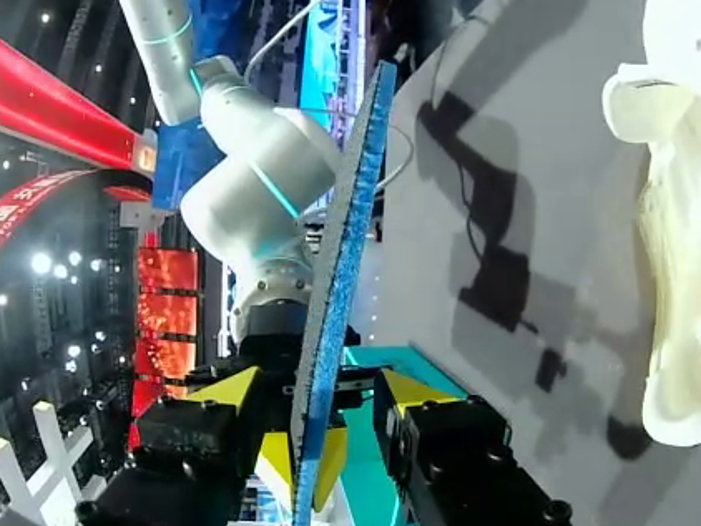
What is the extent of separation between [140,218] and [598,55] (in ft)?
23.328

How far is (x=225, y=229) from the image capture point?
0.334 meters

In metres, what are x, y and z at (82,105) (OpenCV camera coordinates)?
(-3.768, -2.178, 3.504)

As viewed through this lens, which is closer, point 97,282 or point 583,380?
point 583,380

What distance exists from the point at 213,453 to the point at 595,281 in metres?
0.334

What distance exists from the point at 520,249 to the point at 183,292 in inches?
259.27

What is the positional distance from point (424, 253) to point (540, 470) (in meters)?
0.460

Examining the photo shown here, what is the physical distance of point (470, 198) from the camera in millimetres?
510

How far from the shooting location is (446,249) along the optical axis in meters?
0.593

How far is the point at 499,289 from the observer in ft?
1.420

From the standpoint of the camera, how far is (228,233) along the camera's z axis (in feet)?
1.101

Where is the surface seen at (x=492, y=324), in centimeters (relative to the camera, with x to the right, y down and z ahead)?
(19.1, 8.4, 44.2)

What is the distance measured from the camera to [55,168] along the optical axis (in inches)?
151.66

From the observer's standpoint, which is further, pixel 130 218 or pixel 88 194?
pixel 130 218

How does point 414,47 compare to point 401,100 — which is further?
point 414,47

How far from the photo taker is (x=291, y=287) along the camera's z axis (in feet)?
0.980

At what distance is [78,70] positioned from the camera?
3683mm

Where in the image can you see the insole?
(344, 229)
